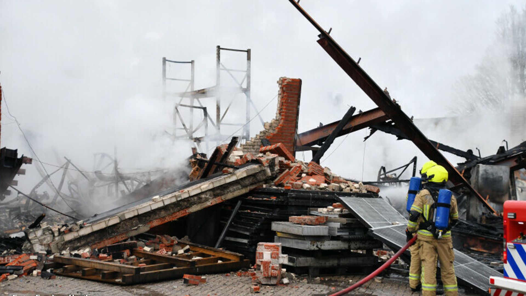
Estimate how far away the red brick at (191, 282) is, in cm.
683.6
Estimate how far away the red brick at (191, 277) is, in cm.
690.6
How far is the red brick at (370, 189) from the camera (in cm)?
1018.0
